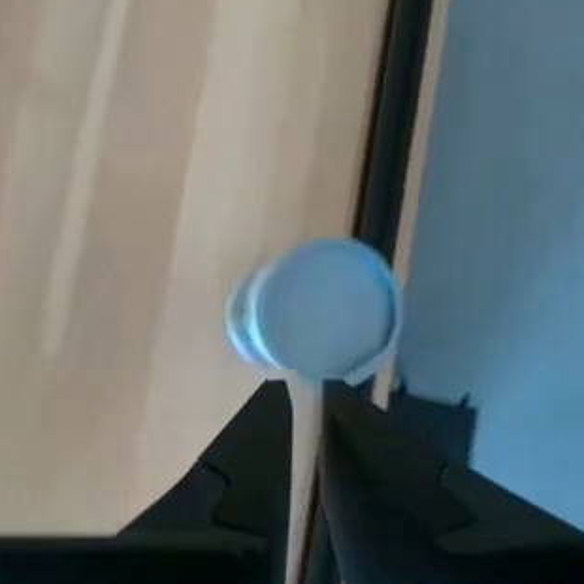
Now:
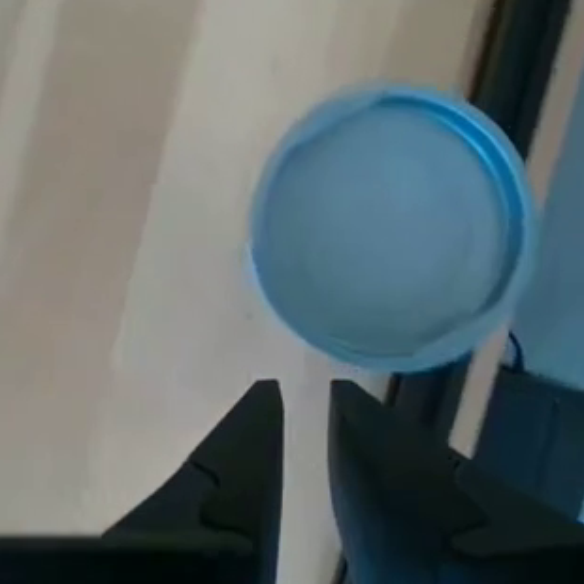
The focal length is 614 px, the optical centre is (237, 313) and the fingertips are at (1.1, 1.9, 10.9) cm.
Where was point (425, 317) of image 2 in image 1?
[350, 355]
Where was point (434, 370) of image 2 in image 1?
[350, 390]
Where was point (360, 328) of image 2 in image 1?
[317, 366]
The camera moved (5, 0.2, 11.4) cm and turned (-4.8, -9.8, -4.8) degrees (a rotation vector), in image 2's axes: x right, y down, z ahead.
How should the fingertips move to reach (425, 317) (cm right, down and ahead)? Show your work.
Match in image 1: (350, 355)
Lens distortion: small
Without the rotation = (350, 355) rotated by (4.8, 9.8, 4.8) degrees = (461, 318)
Disparity in x = 461 − 425 = 36 px
Pixels from centre = 461 − 237 = 224 px
Depth = (focal length × move right − pixels from centre × move ahead) / disparity = (614 × 5 − 224 × 11.4) / 36 = (3070 − 2553.6) / 36 = 516.4 / 36 = 14.3 cm
Right of the camera = (x − centre x) × depth / focal length = (425 − 237) × 14.3 / 614 = 4.4 cm
Down from the camera = (y − centre y) × depth / focal length = (317 − 313) × 14.3 / 614 = 0.1 cm
Offset = (right, down, depth) − fingertips = (4.4, 0.1, 14.3) − (1.1, 1.9, 10.9) = (3.3, -1.8, 3.4) cm
If I closed now, would that point be between the fingertips? no
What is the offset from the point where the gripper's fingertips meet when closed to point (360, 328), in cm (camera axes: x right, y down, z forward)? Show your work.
Match in image 1: (317, 366)
Lens distortion: small
Without the rotation = (317, 366) rotated by (4.8, 9.8, 4.8) degrees = (424, 327)
Disparity in x = 424 − 360 = 64 px
Pixels from centre = 424 − 237 = 187 px
Depth = (focal length × move right − pixels from centre × move ahead) / disparity = (614 × 5 − 187 × 11.4) / 64 = (3070 − 2131.8) / 64 = 938.2 / 64 = 14.7 cm
Right of the camera = (x − centre x) × depth / focal length = (360 − 237) × 14.7 / 614 = 2.9 cm
Down from the camera = (y − centre y) × depth / focal length = (328 − 313) × 14.7 / 614 = 0.4 cm
Offset = (right, down, depth) − fingertips = (2.9, 0.4, 14.7) − (1.1, 1.9, 10.9) = (1.8, -1.5, 3.8) cm
If I closed now, would that point be between the fingertips? no
